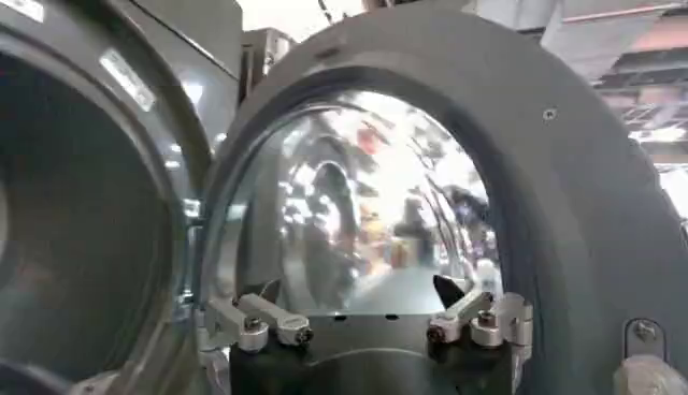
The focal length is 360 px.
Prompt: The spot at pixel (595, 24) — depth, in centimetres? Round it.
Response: 429 centimetres

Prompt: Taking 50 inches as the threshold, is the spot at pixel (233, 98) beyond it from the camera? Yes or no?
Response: no

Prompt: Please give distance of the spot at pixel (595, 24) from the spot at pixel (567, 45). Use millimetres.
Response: 572 millimetres

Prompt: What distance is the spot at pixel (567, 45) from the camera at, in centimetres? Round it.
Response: 486 centimetres

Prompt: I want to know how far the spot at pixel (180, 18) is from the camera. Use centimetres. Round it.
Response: 47 centimetres

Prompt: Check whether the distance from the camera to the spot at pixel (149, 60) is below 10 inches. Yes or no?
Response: no

